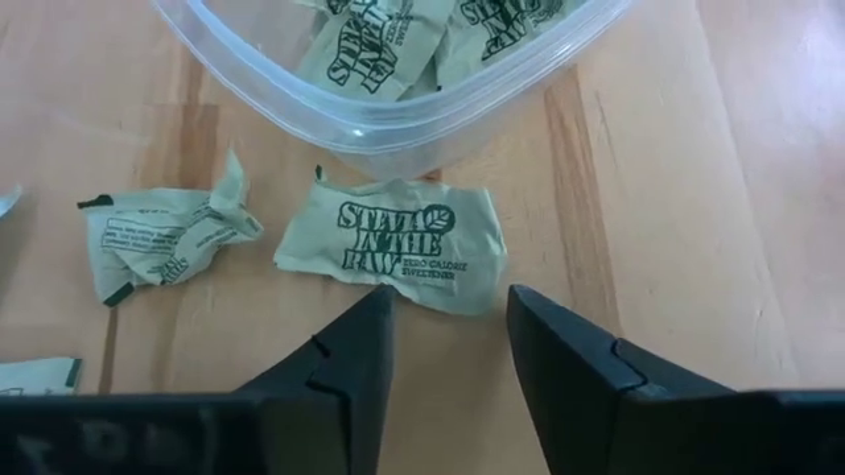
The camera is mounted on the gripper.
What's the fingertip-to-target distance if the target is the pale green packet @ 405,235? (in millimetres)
24
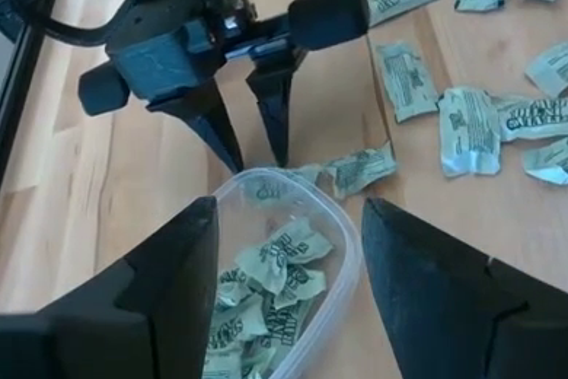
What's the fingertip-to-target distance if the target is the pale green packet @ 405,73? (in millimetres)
224
